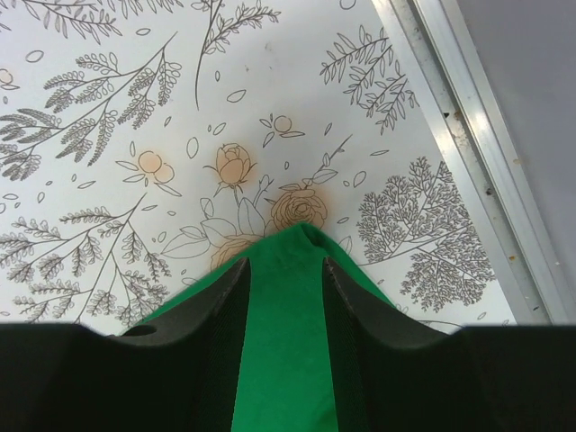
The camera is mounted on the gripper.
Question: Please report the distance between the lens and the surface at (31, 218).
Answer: Roughly 172 mm.

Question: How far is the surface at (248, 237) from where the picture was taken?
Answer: 179 mm from the camera.

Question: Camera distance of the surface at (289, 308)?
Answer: It's about 193 mm away.

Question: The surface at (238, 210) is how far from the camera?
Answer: 173 mm, roughly.

